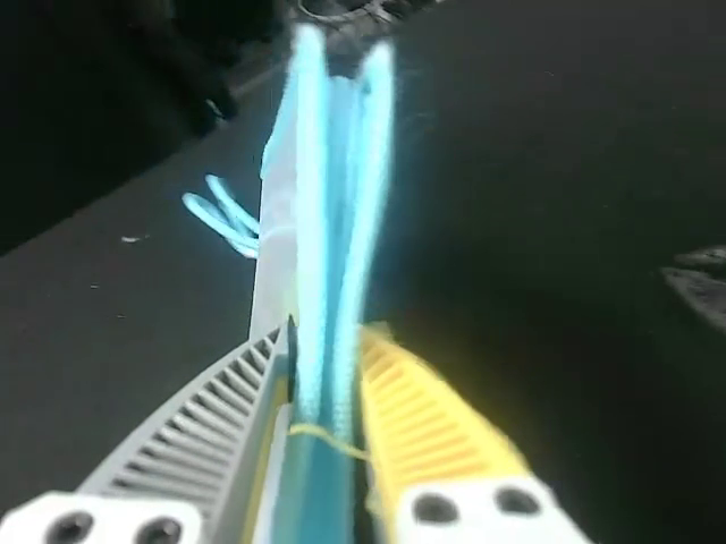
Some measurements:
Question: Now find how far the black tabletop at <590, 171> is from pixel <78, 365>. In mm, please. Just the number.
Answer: 334

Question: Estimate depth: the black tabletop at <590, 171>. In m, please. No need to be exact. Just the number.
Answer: 0.29

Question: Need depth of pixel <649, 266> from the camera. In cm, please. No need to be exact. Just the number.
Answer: 25

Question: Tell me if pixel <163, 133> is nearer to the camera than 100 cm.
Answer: yes

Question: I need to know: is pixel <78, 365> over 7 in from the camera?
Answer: yes

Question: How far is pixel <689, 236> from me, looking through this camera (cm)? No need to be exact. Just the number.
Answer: 25

